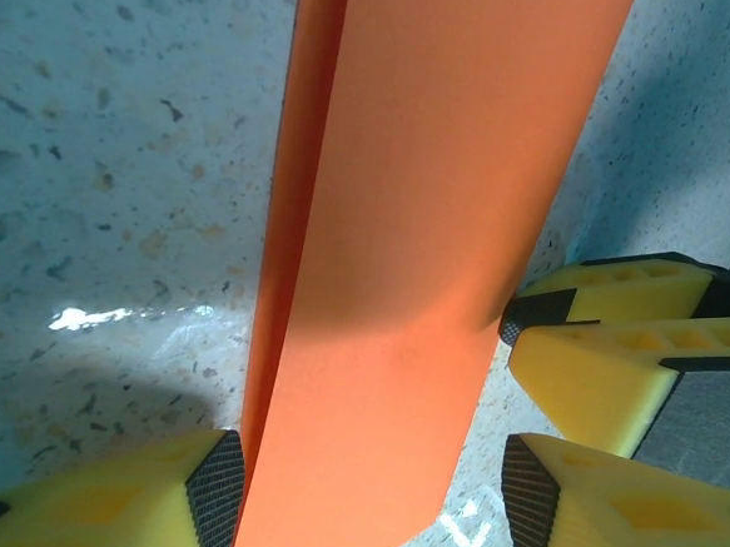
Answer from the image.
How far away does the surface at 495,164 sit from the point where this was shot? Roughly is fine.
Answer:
The surface at 495,164 sits 117 mm from the camera.
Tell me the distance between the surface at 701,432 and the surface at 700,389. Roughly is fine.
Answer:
The surface at 701,432 and the surface at 700,389 sit about 12 mm from each other.
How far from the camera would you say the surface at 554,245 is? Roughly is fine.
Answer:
Relative to the camera, the surface at 554,245 sits at a depth of 162 mm.
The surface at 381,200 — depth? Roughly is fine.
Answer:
Measured from the camera, the surface at 381,200 is 97 mm away.
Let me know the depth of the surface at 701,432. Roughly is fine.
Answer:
The depth of the surface at 701,432 is 114 mm.
